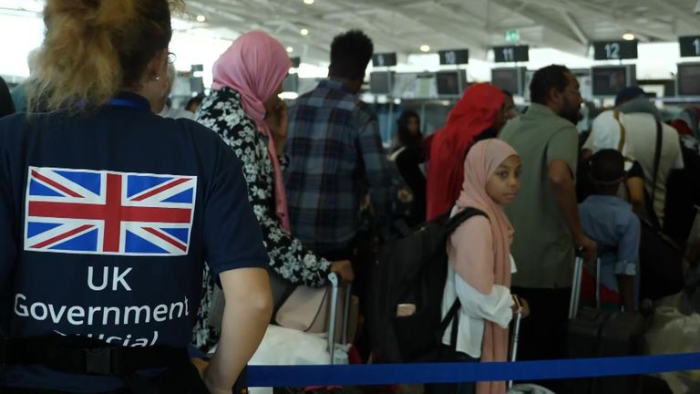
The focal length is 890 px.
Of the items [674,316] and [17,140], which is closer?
[17,140]

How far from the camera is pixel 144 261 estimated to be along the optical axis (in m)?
1.48

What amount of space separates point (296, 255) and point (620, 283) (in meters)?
2.32

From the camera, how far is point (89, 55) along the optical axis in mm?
1416

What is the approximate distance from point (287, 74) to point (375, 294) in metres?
0.83

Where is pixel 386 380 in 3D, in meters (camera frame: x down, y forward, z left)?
(0.54, 2.63, -0.11)

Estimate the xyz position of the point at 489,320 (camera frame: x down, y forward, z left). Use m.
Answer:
(0.46, 3.31, -0.52)

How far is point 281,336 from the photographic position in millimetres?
2996

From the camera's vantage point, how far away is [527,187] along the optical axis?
4.30 meters

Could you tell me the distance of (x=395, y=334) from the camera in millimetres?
3172

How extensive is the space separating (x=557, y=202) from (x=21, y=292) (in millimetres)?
3092

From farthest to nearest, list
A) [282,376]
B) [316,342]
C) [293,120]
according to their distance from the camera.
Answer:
[293,120]
[316,342]
[282,376]

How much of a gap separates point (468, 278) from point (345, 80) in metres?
1.30

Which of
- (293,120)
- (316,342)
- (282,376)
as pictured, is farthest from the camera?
(293,120)

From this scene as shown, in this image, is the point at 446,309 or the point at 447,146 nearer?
the point at 446,309

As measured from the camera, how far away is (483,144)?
144 inches

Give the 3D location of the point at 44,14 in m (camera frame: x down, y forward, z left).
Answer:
(-0.30, 1.47, 0.50)

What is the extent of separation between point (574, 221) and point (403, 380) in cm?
176

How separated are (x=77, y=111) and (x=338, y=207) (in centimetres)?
250

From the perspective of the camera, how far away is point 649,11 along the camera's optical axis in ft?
24.7

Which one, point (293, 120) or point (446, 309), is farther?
point (293, 120)

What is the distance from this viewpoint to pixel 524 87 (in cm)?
890

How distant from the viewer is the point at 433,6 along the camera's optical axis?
9.06 metres
